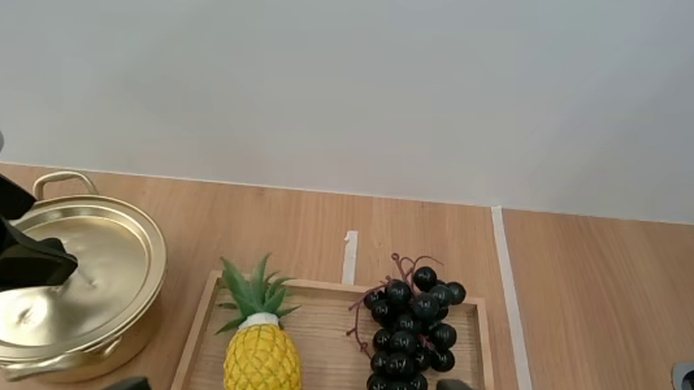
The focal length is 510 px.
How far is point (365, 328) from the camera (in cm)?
46.5
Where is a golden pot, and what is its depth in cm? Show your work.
Location: (72, 330)
Opposite edges: (6, 377), (132, 207)
Span in the image = √((132 - 6)² + (377 - 207)²) = 212 px
Physical span ≈ 17.2 cm
Distance from the camera = focal length × physical span / span in the image = 510 × 17.2 / 212 = 41.4 cm
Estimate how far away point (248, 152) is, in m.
0.559
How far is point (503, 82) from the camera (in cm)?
47.2
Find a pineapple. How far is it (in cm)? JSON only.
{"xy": [263, 369], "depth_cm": 37.2}
